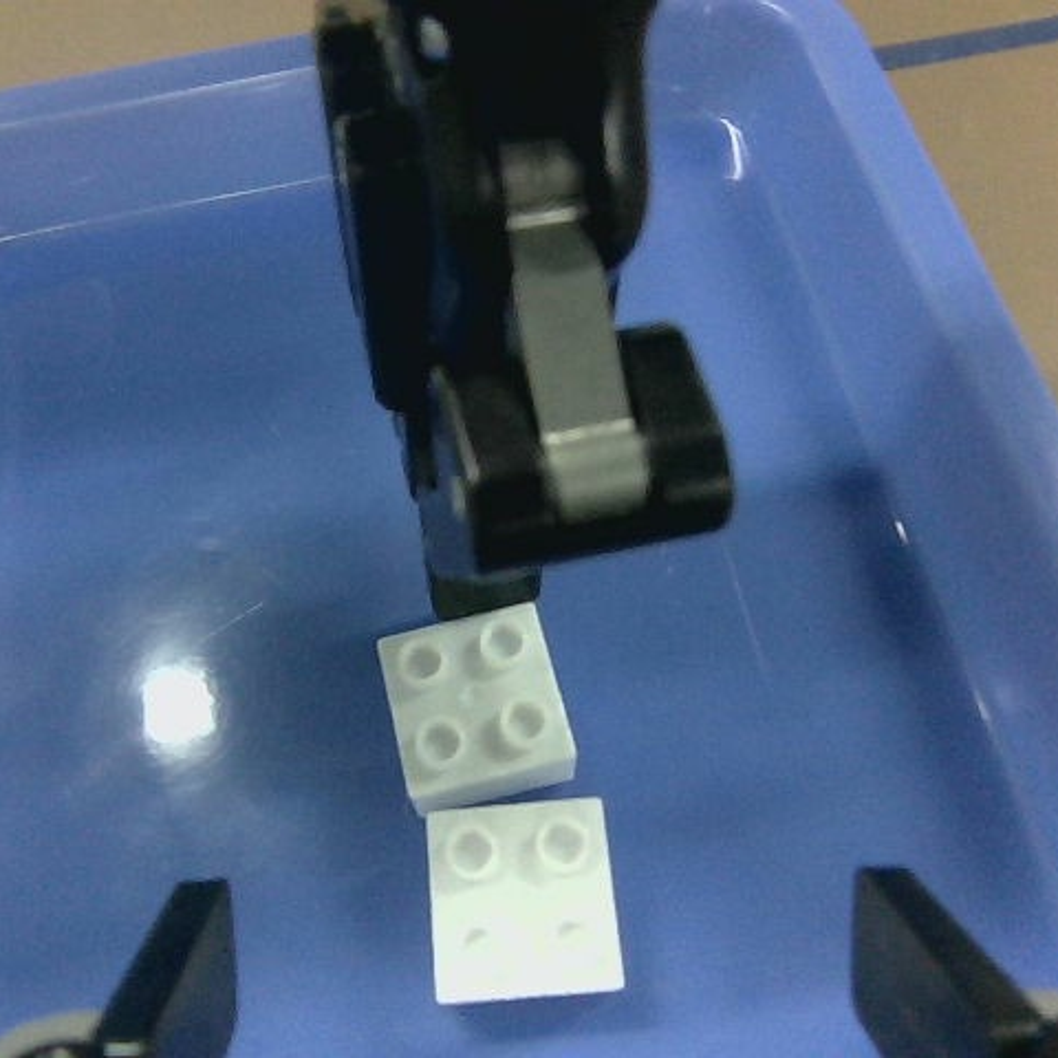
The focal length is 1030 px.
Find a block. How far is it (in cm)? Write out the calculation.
Location: (483, 732)
Edge pixels: (456, 622), (497, 795)
Size in pixels = √((497 - 456)² + (795 - 622)²) = 178 px
Physical size ≈ 3.3 cm
Distance from the camera = focal length × physical size / size in pixels = 1030 × 3.3 / 178 = 19.1 cm
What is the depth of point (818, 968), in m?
0.188
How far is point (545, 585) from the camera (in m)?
0.225
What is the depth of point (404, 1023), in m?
0.189
